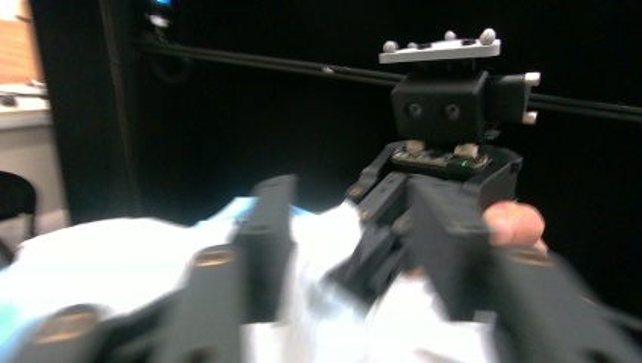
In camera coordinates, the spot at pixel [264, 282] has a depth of 7.4 centimetres.
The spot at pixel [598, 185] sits 103.5 centimetres from the camera.
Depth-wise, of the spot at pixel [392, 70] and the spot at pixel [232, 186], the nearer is the spot at pixel [392, 70].
